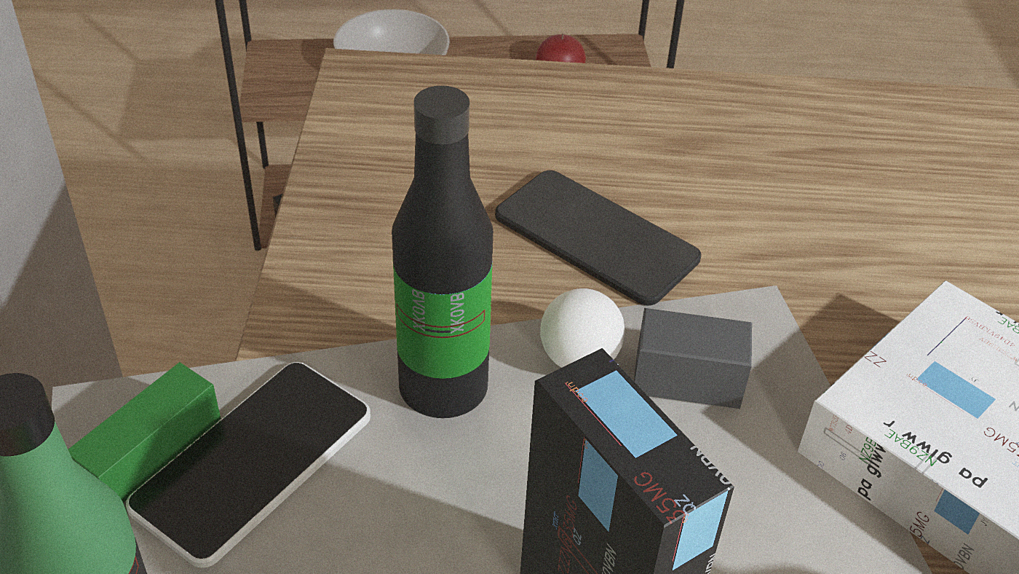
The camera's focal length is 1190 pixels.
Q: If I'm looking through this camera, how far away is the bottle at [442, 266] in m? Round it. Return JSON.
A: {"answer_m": 0.68}
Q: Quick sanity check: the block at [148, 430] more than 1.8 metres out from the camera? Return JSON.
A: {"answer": false}
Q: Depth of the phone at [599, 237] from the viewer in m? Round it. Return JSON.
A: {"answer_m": 0.90}
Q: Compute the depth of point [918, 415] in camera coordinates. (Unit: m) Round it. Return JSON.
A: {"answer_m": 0.72}
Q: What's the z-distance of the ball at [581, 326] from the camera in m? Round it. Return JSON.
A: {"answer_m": 0.77}
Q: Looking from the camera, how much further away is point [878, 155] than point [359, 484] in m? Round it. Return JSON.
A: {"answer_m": 0.25}
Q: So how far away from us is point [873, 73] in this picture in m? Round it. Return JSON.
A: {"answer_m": 2.38}
